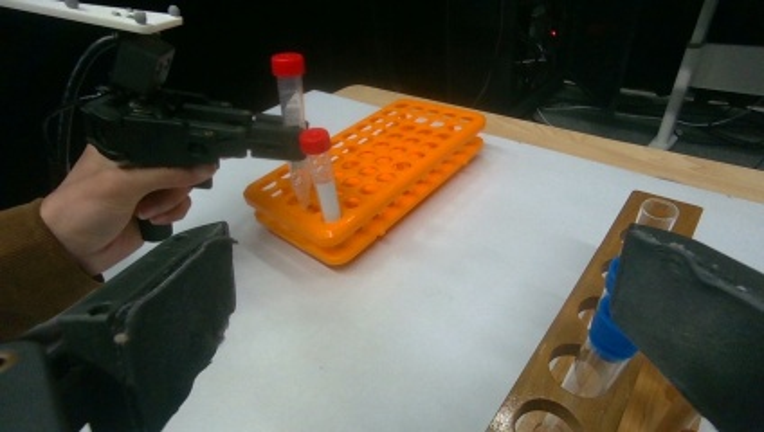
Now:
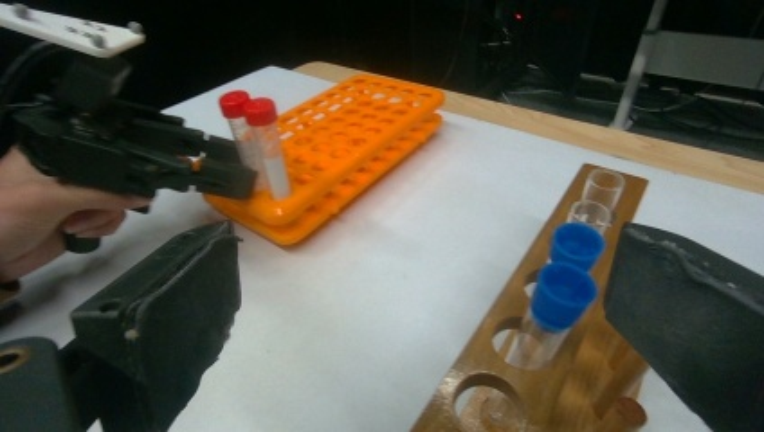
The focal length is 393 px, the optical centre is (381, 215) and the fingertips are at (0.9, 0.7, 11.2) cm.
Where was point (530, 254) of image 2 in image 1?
[582, 281]
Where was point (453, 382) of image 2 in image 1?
[512, 407]
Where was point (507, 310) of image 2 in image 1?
[562, 337]
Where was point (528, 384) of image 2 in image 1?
[587, 411]
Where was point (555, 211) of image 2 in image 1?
[607, 238]
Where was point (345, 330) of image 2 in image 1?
[394, 349]
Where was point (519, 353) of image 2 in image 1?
[576, 380]
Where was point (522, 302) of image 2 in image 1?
[577, 329]
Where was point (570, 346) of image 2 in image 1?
[628, 376]
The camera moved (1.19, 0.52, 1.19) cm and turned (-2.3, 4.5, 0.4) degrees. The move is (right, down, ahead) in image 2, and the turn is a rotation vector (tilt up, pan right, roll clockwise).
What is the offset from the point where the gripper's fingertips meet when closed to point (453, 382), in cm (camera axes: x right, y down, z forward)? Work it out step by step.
In image 1: (512, 407)
Lens distortion: small
Without the rotation = (512, 407) rotated by (2.3, -4.5, -0.4) degrees = (478, 383)
Disparity in x = 478 - 453 = 25 px
Pixels from centre = 478 - 381 = 97 px
Depth = (focal length * move right - pixels from centre * move ahead) / disparity = (393 * 1.19 - 97 * 1.19) / 25 = (467.67 - 115.43) / 25 = 352.24 / 25 = 14.1 cm
Right of the camera = (x - centre x) * depth / focal length = (453 - 381) * 14.1 / 393 = 2.6 cm
Down from the camera = (y - centre y) * depth / focal length = (382 - 215) * 14.1 / 393 = 6.0 cm
From the fingertips = (right, down, depth) - fingertips = (2.6, 6.0, 14.1) - (0.9, 0.7, 11.2) = (1.7, 5.3, 2.9) cm
Between the fingers? no
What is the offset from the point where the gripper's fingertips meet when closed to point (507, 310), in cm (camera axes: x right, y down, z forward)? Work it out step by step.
In image 1: (562, 337)
Lens distortion: small
Without the rotation = (562, 337) rotated by (2.3, -4.5, -0.4) degrees = (525, 315)
Disparity in x = 525 - 507 = 18 px
Pixels from centre = 525 - 381 = 144 px
Depth = (focal length * move right - pixels from centre * move ahead) / disparity = (393 * 1.19 - 144 * 1.19) / 18 = (467.67 - 171.36) / 18 = 296.31 / 18 = 16.5 cm
Right of the camera = (x - centre x) * depth / focal length = (507 - 381) * 16.5 / 393 = 5.3 cm
Down from the camera = (y - centre y) * depth / focal length = (310 - 215) * 16.5 / 393 = 4.0 cm
From the fingertips = (right, down, depth) - fingertips = (5.3, 4.0, 16.5) - (0.9, 0.7, 11.2) = (4.4, 3.3, 5.3) cm
Between the fingers? no
